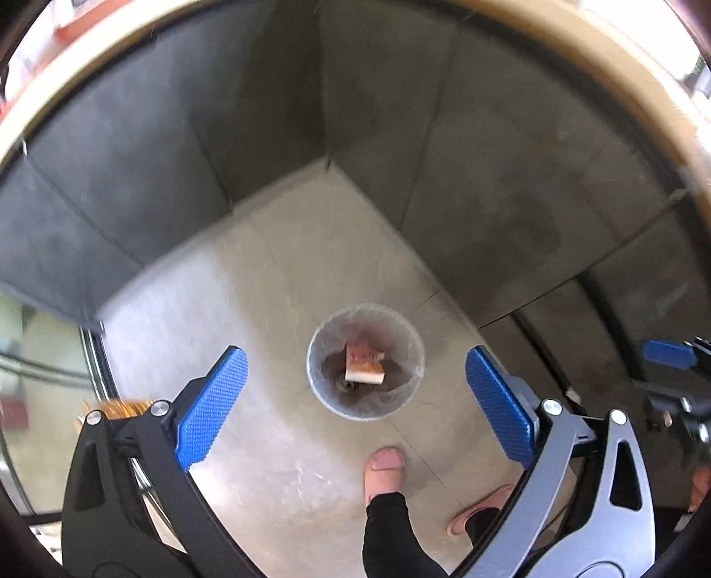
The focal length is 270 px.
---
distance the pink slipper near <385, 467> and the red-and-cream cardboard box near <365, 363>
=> 292 mm
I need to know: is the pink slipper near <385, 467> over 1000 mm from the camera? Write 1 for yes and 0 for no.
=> 0
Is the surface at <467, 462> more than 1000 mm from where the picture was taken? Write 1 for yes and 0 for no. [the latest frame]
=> 0
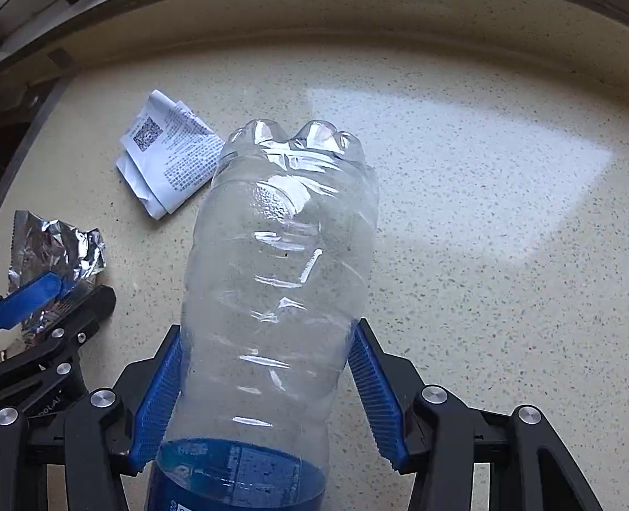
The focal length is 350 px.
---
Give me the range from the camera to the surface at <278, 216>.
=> 105 mm
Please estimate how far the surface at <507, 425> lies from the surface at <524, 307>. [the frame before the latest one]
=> 472 mm
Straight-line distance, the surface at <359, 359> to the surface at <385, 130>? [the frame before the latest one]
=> 461 mm
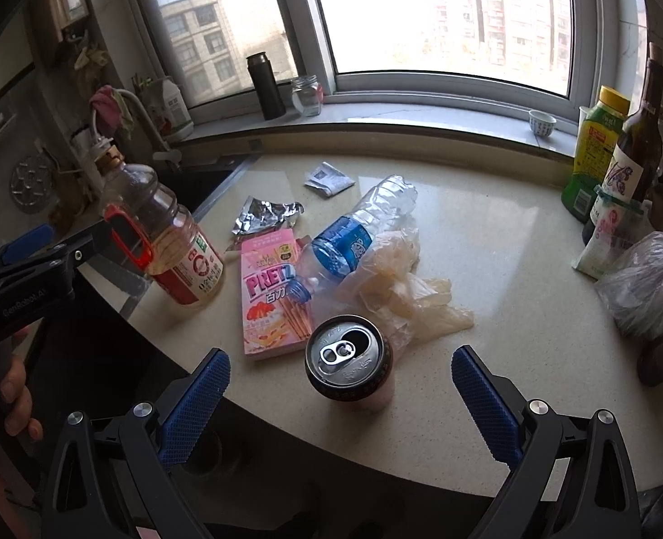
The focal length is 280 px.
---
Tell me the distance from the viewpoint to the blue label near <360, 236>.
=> 316 mm
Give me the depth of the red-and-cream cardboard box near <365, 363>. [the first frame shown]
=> 501 mm
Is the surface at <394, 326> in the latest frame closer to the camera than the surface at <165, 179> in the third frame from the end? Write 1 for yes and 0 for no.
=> 1
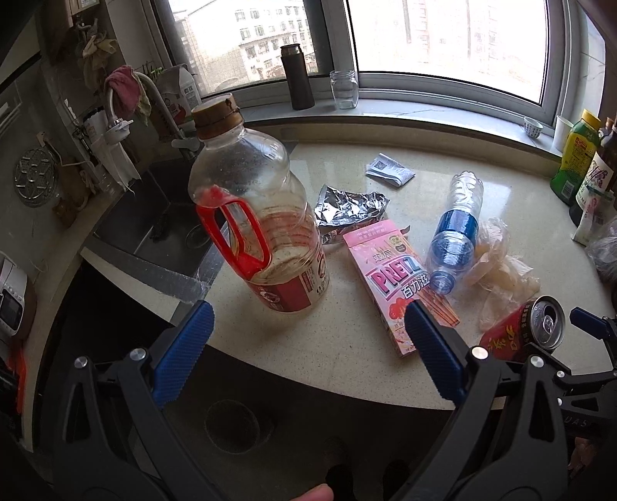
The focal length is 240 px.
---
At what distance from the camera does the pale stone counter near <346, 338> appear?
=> 269 mm
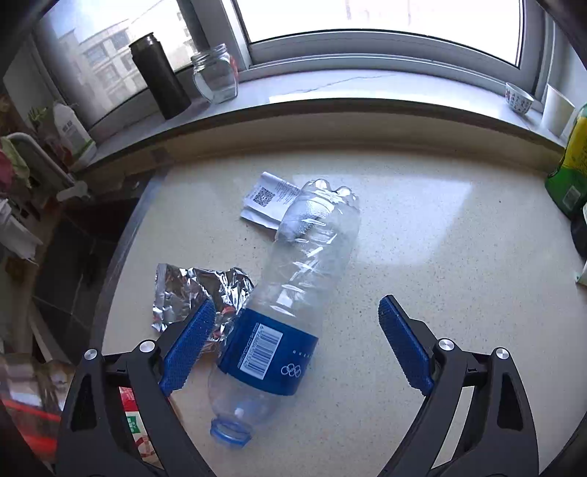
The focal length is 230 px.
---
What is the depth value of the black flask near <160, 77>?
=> 269 mm
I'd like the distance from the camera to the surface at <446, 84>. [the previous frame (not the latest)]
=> 464 mm
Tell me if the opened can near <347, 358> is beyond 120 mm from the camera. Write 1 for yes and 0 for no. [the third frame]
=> 1
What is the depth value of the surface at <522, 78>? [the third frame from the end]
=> 404 mm
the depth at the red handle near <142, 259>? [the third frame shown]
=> 302 mm
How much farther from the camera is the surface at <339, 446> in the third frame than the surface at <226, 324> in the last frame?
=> 59 mm
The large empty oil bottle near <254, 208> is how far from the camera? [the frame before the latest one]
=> 178 mm
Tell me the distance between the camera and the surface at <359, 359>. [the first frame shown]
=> 507 mm
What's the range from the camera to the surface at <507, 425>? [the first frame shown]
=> 69 mm
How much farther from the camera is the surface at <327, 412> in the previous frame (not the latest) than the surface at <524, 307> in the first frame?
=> 310 mm
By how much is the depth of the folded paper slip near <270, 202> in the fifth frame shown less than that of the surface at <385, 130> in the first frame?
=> 254 mm
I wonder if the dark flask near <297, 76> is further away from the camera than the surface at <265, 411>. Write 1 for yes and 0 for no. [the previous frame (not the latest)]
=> 0
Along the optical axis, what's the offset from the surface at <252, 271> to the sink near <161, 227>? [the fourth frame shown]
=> 573 mm
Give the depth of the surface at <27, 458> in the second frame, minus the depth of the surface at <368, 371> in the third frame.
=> -122 mm
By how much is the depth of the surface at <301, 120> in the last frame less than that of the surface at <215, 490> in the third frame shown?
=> 494 mm
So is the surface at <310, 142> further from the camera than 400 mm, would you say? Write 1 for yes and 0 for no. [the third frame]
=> 1
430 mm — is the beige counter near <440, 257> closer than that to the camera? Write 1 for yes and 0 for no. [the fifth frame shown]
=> 1
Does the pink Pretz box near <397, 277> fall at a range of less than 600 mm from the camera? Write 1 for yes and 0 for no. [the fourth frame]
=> 1
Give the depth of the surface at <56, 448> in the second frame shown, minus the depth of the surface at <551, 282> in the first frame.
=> -313 mm
